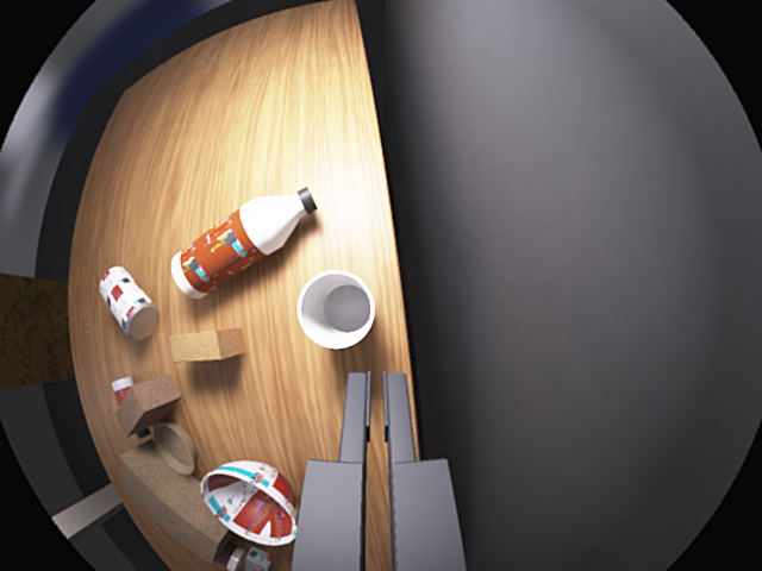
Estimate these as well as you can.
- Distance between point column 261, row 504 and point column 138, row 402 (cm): 23
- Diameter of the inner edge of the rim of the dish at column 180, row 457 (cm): 9
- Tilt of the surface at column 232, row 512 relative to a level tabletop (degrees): 75
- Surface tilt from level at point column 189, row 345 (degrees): 0
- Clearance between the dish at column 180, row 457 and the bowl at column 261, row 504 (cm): 6
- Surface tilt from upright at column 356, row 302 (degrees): 90
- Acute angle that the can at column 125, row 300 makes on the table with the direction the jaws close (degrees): 29
